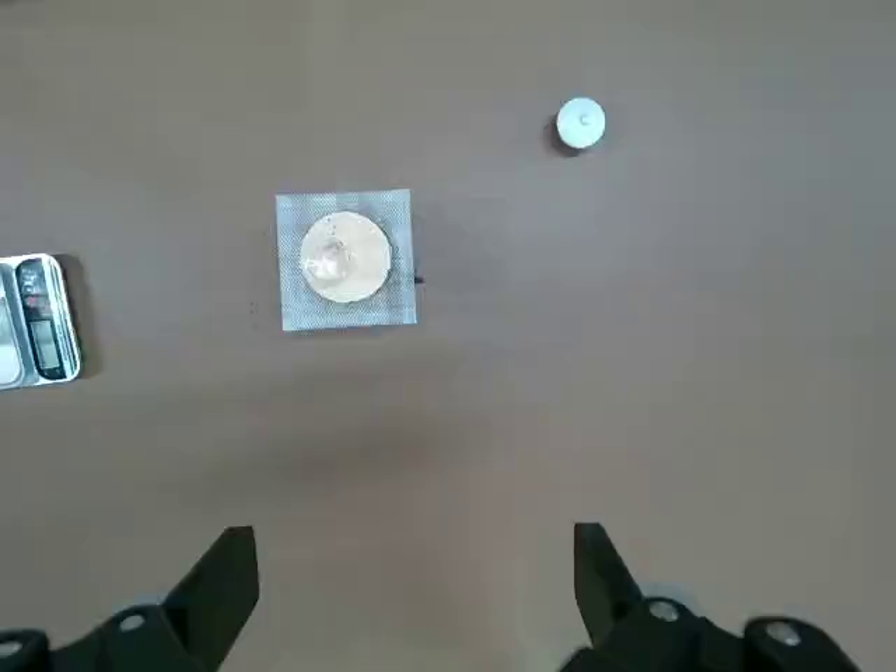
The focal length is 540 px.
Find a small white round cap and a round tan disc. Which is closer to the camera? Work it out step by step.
Small white round cap: pixel (580, 122), depth ≈ 57.4 cm
Round tan disc: pixel (343, 261), depth ≈ 49.8 cm
Depths: 49.8 < 57.4
Closer to the camera: round tan disc
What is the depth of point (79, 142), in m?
0.614
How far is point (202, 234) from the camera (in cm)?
62.5
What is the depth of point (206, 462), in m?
0.656
